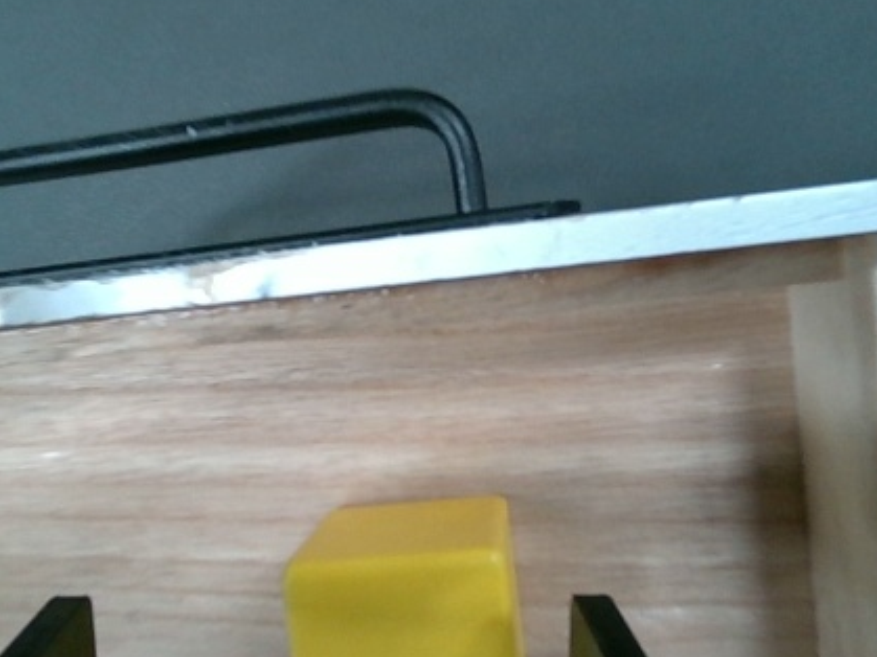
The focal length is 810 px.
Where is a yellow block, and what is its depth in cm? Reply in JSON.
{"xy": [398, 591], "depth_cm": 17.0}
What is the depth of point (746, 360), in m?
0.204
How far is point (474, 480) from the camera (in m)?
0.217
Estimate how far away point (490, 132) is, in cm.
30.9
